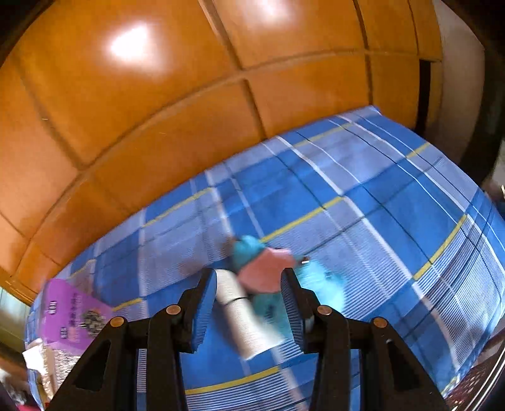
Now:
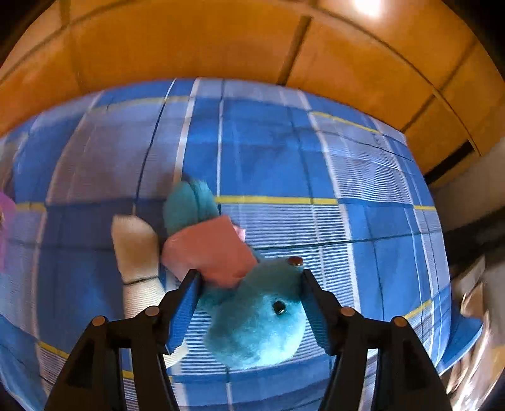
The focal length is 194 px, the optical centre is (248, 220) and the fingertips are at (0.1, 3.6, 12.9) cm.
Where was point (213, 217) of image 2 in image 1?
[261, 252]
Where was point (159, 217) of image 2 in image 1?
[232, 267]
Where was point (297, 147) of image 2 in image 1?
[296, 179]
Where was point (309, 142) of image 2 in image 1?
[303, 169]
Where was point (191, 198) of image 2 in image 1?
[244, 248]
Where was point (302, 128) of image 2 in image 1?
[293, 164]
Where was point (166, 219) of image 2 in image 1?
[236, 264]
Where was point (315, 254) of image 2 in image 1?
[343, 240]
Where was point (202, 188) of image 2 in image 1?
[248, 239]
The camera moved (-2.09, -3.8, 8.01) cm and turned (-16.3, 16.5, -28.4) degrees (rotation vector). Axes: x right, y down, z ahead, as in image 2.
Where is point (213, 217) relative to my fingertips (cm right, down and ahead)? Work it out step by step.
Match in image 1: (261, 252)
Lens distortion: small
With the camera's turn undone = (261, 252) rotated by (16.3, -16.5, 28.4) degrees = (203, 187)
Disparity in y = 187 - 217 = -30 px
Pixels from centre = 187 - 220 = -33 px
Depth = (focal length * move down - pixels from centre * move ahead) / disparity = (194 * (-3.8) - (-33) * 8.01) / (-30) = (-737.2 - (-264.33)) / (-30) = -472.87 / (-30) = 15.8 cm
Right of the camera = (x - centre x) * depth / focal length = (213 - 248) * 15.8 / 194 = -2.9 cm
Down from the camera = (y - centre y) * depth / focal length = (217 - 220) * 15.8 / 194 = -0.2 cm
Offset = (right, down, depth) - fingertips = (-2.9, -0.2, 15.8) - (0.1, 3.6, 12.9) = (-3.0, -3.8, 2.9) cm
Between the fingers? no
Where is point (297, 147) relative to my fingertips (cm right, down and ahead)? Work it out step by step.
Match in image 1: (296, 179)
Lens distortion: small
With the camera's turn undone = (296, 179) rotated by (16.3, -16.5, 28.4) degrees = (271, 138)
Disparity in x = 271 - 297 = -26 px
Pixels from centre = 271 - 248 = 23 px
Depth = (focal length * move right - pixels from centre * move ahead) / disparity = (194 * (-2.09) - 23 * 8.01) / (-26) = (-405.46 - 184.23) / (-26) = -589.69 / (-26) = 22.7 cm
Right of the camera: about 6.2 cm
Down from the camera: about -9.2 cm
Offset = (right, down, depth) - fingertips = (6.2, -9.2, 22.7) - (0.1, 3.6, 12.9) = (6.1, -12.8, 9.8) cm
Between the fingers? no
